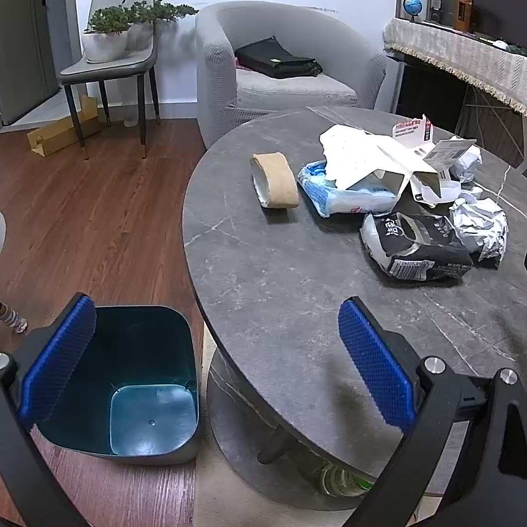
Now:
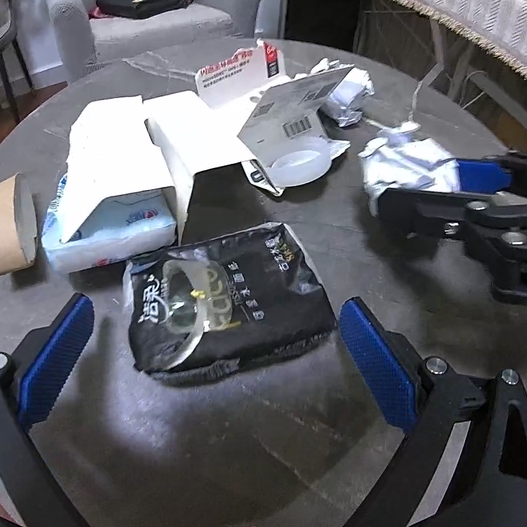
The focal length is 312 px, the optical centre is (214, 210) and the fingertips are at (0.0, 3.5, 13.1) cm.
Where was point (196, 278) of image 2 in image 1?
[411, 223]
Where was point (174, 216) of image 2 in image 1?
[395, 194]
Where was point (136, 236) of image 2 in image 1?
[380, 198]
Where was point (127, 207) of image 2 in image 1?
[372, 183]
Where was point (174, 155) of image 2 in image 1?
[397, 163]
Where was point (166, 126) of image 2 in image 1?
[386, 149]
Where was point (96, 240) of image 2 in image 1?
[362, 193]
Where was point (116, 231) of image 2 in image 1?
[370, 192]
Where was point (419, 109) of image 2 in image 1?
[508, 182]
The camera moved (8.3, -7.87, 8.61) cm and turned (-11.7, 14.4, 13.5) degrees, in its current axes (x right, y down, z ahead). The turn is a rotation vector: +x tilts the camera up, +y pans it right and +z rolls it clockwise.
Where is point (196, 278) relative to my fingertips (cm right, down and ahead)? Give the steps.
Match in image 1: (411, 223)
Lens distortion: noticeable, but triangulation still works here
With the camera's turn undone = (411, 223) rotated by (11.7, -14.4, -13.5) degrees = (309, 127)
Disparity in y = 127 - 278 = -151 px
Pixels from centre = 127 - 210 = -83 px
Depth = (focal length * move down - pixels from centre * move ahead) / disparity = (312 * (-7.87) - (-83) * 8.61) / (-151) = (-2455.44 - (-714.63)) / (-151) = -1740.81 / (-151) = 11.5 cm
Right of the camera = (x - centre x) * depth / focal length = (196 - 214) * 11.5 / 312 = -0.7 cm
Down from the camera = (y - centre y) * depth / focal length = (278 - 210) * 11.5 / 312 = 2.5 cm
Offset = (right, down, depth) - fingertips = (-0.7, 2.5, 11.5) - (0.0, 3.5, 13.1) = (-0.7, -1.0, -1.6) cm
Would closing now pinch that exact spot? maybe
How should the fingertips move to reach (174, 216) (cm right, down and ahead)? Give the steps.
Match in image 1: (395, 194)
Lens distortion: too large to triangulate
Estimated depth ~ 12.5 cm
Right of the camera = (x - centre x) * depth / focal length = (174 - 214) * 12.5 / 312 = -1.6 cm
Down from the camera = (y - centre y) * depth / focal length = (216 - 210) * 12.5 / 312 = 0.2 cm
Offset = (right, down, depth) - fingertips = (-1.6, 0.2, 12.5) - (0.0, 3.5, 13.1) = (-1.6, -3.3, -0.6) cm
Would closing now pinch that exact spot? no
